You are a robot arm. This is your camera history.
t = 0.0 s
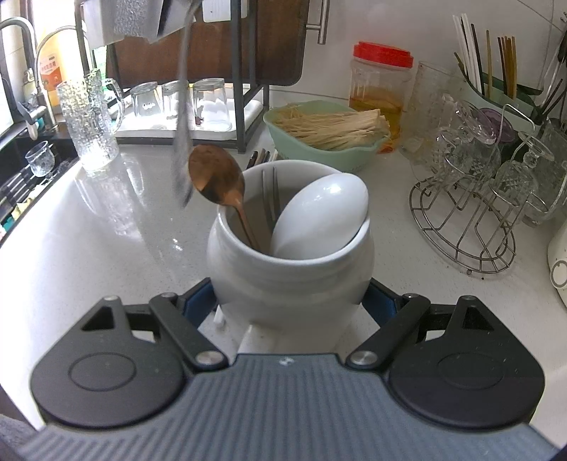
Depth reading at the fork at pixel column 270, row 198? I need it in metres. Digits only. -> 0.123
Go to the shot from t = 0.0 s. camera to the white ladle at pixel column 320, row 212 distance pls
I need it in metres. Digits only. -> 0.100
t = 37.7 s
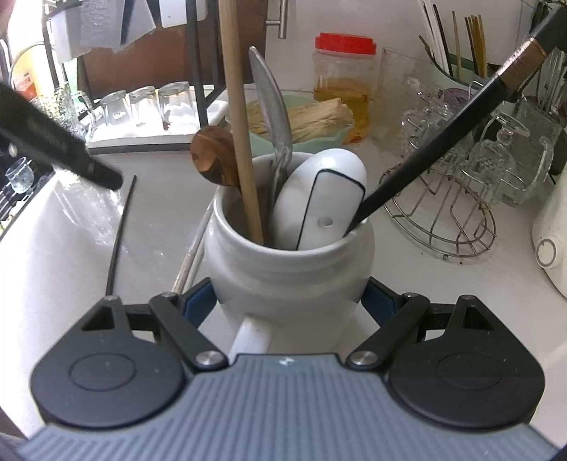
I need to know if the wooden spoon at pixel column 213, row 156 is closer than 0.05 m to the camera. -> no
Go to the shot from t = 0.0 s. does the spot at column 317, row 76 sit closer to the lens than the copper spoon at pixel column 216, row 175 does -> no
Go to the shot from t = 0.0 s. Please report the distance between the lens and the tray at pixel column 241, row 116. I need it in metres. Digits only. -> 0.329
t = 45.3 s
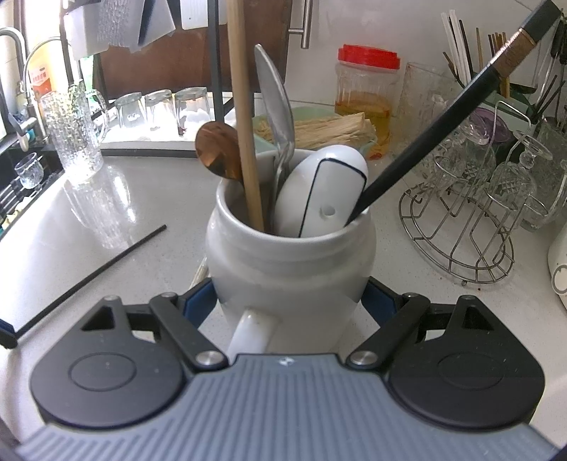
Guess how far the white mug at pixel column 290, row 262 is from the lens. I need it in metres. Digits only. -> 0.082
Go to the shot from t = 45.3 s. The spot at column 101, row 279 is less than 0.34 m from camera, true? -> yes
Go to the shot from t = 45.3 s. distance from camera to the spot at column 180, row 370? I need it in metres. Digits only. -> 0.047
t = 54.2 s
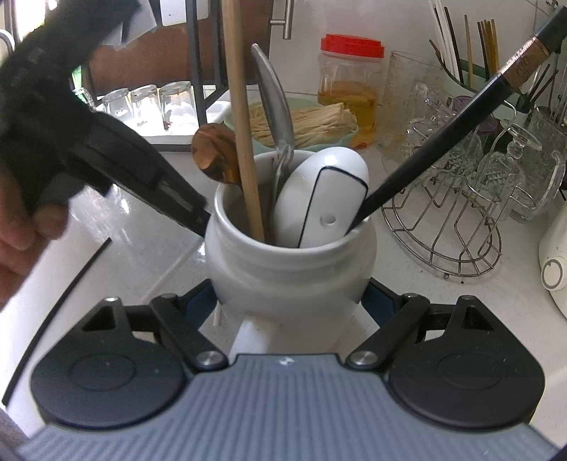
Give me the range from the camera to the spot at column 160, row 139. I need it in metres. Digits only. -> 0.350
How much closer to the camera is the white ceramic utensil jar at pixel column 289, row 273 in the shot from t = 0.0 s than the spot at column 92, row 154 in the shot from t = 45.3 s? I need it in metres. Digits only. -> 0.244
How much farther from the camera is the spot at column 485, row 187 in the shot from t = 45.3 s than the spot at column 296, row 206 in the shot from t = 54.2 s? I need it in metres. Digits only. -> 0.157
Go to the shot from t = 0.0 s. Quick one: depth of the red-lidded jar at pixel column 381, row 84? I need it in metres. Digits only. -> 0.321
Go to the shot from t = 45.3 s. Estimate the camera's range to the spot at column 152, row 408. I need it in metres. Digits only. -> 0.035
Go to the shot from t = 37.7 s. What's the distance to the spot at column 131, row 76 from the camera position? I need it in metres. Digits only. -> 0.352
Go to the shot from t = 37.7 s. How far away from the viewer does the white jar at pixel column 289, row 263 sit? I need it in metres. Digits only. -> 0.083
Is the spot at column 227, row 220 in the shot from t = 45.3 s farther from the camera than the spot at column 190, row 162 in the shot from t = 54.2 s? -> no
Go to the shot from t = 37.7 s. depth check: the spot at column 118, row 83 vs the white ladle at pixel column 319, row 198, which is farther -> spot at column 118, row 83
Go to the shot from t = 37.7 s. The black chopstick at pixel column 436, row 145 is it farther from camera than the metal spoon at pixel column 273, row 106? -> no
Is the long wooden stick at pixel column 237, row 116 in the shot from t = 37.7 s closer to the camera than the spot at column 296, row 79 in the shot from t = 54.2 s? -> yes
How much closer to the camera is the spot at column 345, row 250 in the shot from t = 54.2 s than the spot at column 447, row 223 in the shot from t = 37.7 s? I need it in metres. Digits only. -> 0.179
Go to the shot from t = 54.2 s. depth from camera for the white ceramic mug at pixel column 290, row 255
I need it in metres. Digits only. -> 0.079
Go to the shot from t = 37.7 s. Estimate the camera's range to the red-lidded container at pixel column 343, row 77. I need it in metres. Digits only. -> 0.326
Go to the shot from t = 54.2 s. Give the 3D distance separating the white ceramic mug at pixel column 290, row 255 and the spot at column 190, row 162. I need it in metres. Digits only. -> 0.306
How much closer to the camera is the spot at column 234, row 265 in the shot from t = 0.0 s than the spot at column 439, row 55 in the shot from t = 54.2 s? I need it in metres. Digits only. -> 0.186
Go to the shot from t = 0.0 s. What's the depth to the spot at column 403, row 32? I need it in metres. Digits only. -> 0.317
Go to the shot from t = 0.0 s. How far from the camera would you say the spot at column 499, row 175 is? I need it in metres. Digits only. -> 0.241
